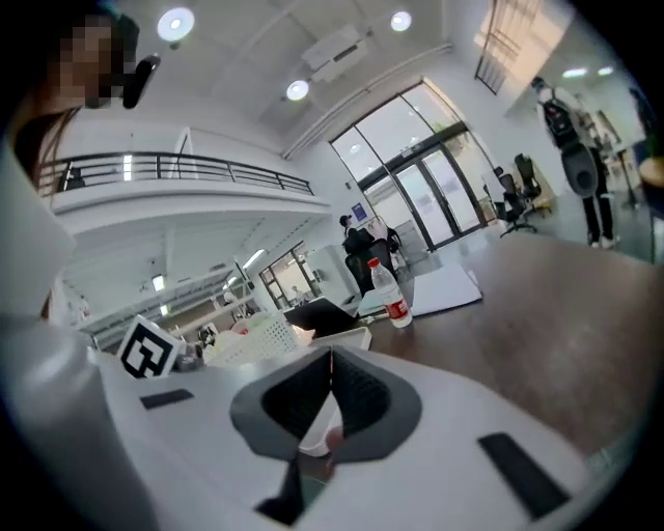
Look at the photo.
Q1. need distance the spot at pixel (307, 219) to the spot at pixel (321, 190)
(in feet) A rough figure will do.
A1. 3 feet

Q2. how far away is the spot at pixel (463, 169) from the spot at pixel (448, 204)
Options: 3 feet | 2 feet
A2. 3 feet

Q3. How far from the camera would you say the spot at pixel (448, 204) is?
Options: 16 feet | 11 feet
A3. 11 feet

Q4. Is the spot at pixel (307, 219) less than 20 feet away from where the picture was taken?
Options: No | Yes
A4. Yes

